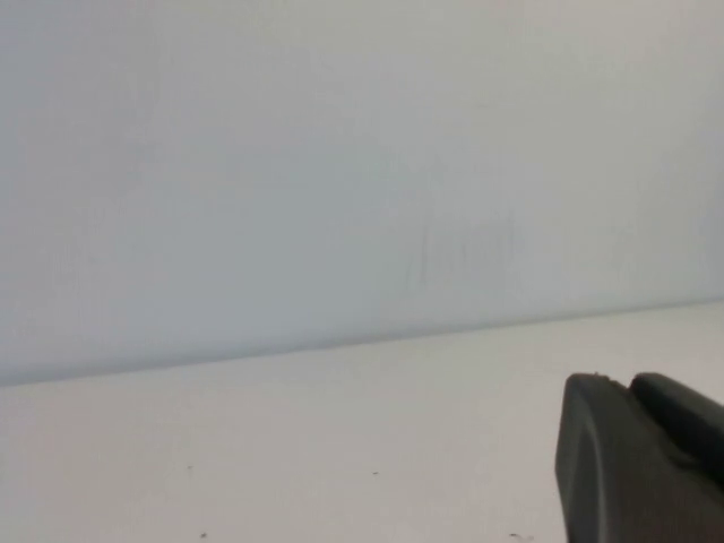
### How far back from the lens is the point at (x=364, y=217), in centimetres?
75.6 centimetres.

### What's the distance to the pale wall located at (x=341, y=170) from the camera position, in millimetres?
730 millimetres.

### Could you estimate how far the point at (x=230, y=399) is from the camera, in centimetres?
68.8 centimetres.

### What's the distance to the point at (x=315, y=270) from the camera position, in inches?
30.0 inches.

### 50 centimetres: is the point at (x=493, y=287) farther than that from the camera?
Yes.

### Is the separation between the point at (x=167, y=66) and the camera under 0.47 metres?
No.

